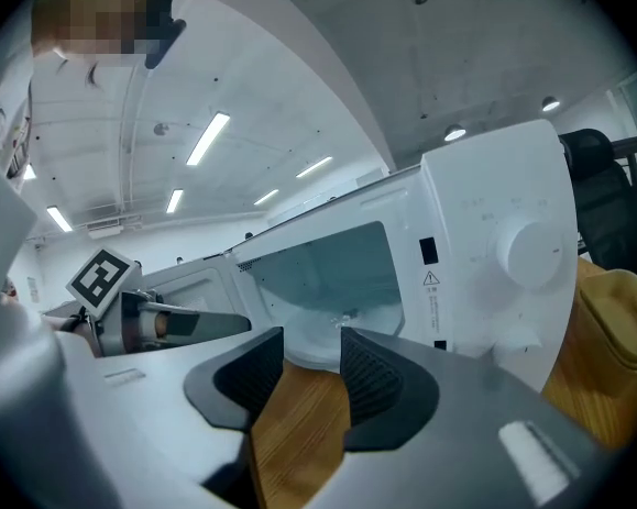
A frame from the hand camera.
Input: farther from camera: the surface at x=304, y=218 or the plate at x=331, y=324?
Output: plate at x=331, y=324
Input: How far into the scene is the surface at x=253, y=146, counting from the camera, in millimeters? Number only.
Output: 3246
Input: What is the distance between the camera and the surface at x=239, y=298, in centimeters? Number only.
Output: 30.4
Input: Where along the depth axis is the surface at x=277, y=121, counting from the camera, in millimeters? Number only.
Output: 2777
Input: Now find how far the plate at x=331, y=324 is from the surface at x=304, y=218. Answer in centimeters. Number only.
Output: 24.1
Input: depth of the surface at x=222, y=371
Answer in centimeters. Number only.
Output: 5.1
